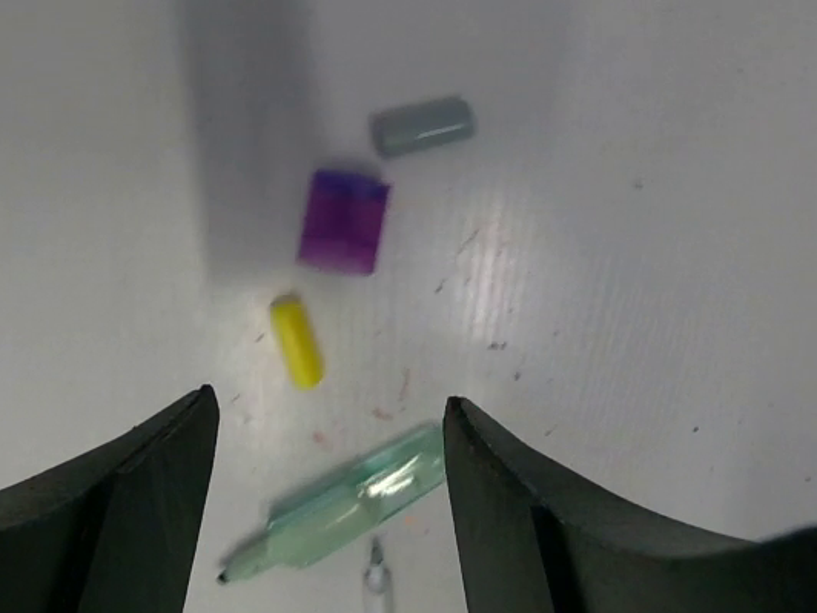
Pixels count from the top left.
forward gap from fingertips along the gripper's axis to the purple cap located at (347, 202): 7.2 centimetres.
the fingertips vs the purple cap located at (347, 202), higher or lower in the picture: Lower.
